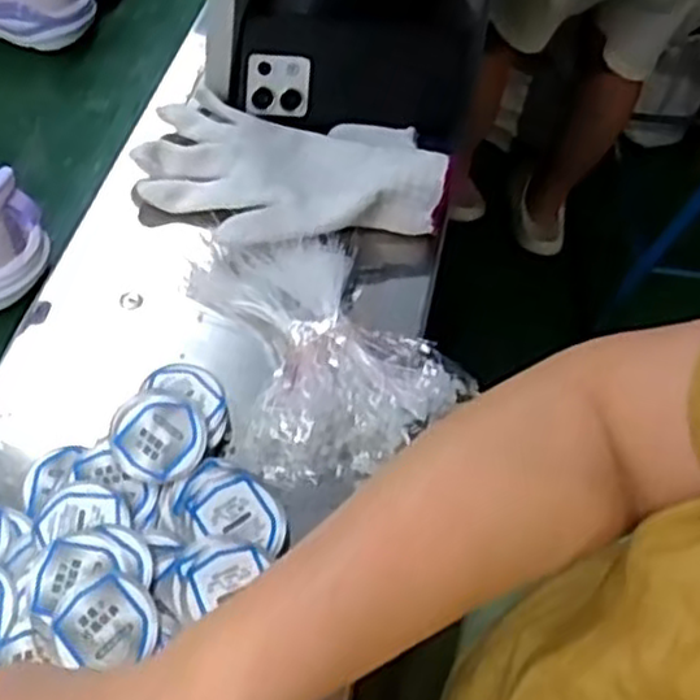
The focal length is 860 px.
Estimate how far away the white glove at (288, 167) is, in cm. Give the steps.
Edge pixels: (132, 150), (437, 213)
Actual span: about 21.6 cm
Span in pixels = sqrt((437 - 132)^2 + (213 - 150)^2) = 311 px
Depth = focal length * actual span / span in pixels = 860 * 21.6 / 311 = 59.7 cm
